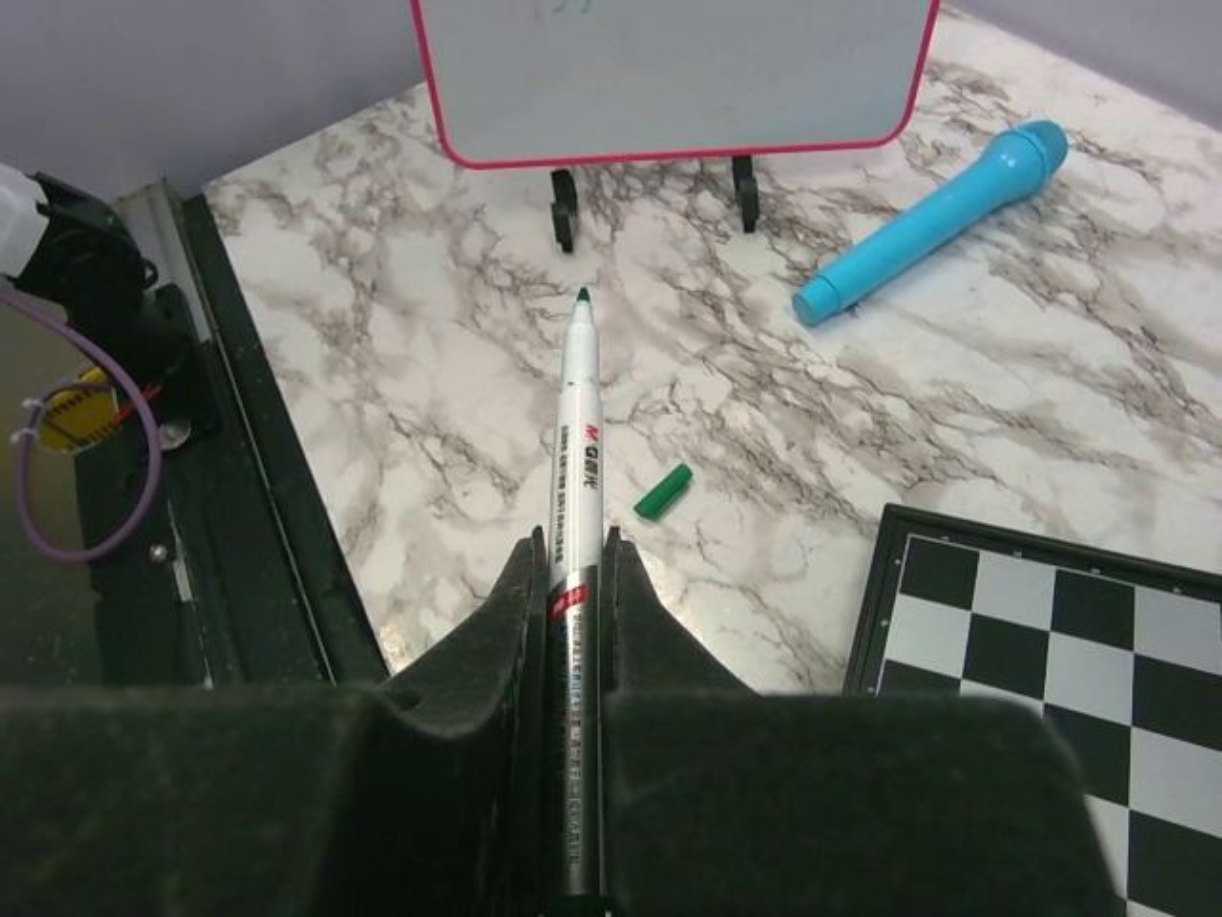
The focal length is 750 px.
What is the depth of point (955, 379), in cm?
47.2
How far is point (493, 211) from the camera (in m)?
0.651
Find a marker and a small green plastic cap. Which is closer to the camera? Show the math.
Marker: at (575, 545), depth ≈ 12.8 cm
Small green plastic cap: at (669, 491), depth ≈ 45.4 cm
Comparison: 12.8 < 45.4
Answer: marker
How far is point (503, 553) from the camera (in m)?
0.458
